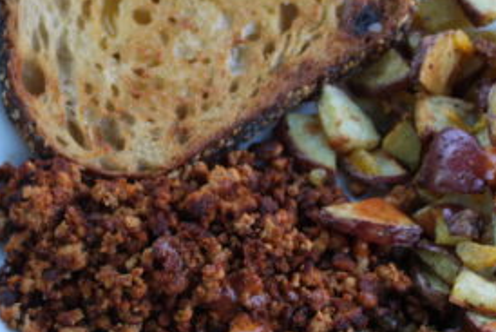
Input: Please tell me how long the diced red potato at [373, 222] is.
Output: 3 centimeters
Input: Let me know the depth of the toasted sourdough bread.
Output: 52 centimeters
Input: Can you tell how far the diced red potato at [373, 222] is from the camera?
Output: 48 centimeters
